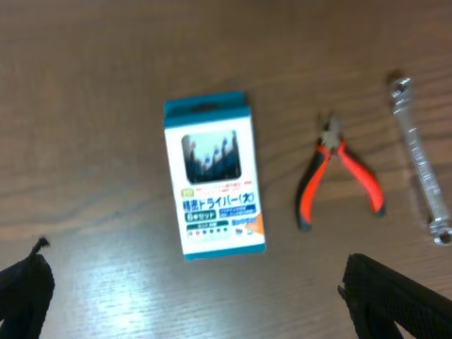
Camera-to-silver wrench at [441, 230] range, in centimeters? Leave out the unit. 28.7
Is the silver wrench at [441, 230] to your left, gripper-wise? No.
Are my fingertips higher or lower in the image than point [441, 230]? Lower.
